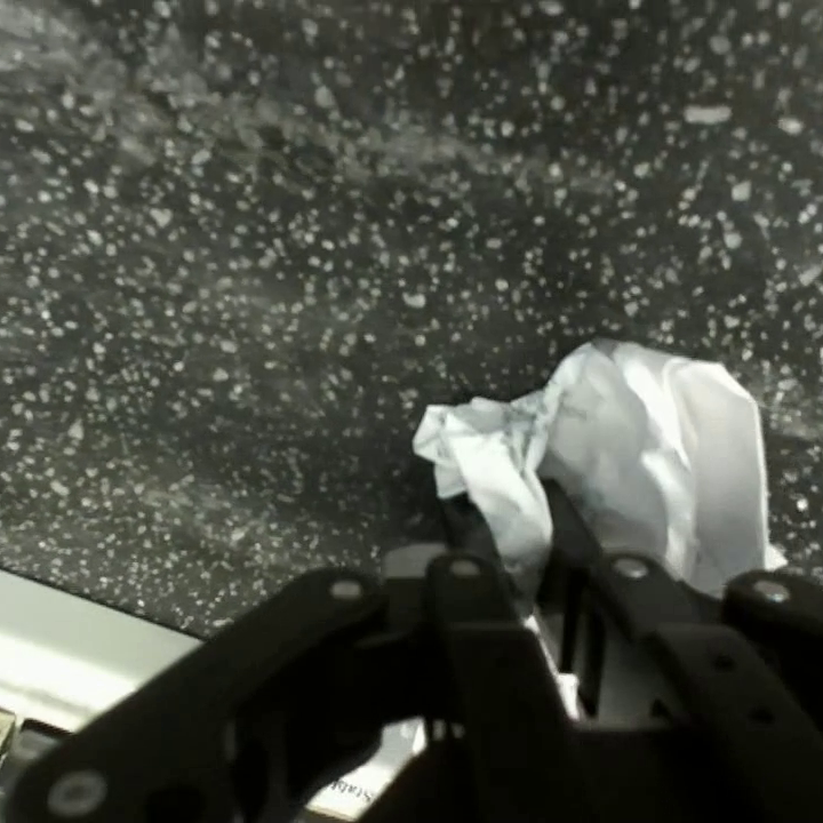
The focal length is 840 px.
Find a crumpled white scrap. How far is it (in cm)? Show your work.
Pixel: (663, 445)
Edge pixels: (422, 457), (766, 472)
Span in pixels = sqrt((766 - 422)**2 + (472 - 457)**2) = 344 px
Physical span ~ 6.5 cm
Depth = focal length * physical span / span in pixels = 840 * 6.5 / 344 = 15.9 cm
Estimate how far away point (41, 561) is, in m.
0.22
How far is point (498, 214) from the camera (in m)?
0.15
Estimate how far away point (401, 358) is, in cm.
17.0
